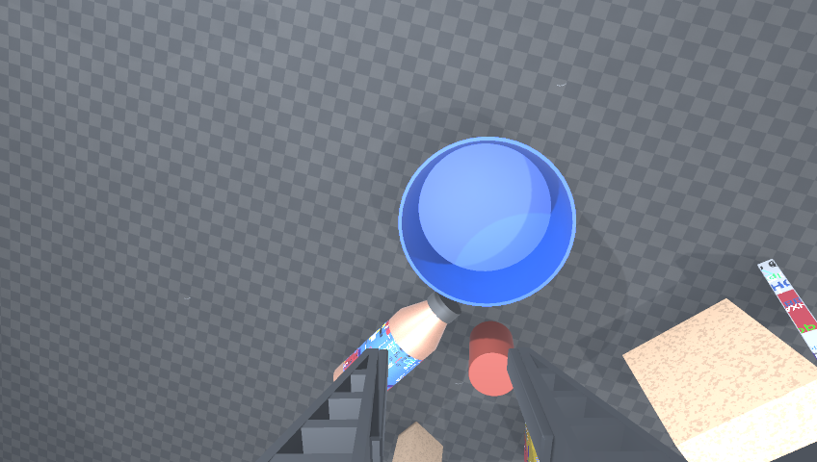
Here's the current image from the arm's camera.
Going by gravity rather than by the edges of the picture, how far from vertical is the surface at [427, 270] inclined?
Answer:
about 5°
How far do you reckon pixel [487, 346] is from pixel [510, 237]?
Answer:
about 9.6 cm
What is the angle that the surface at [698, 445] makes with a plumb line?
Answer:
about 90°
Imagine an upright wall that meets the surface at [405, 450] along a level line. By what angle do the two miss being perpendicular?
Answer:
about 90°
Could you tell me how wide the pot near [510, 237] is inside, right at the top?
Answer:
about 12.6 cm
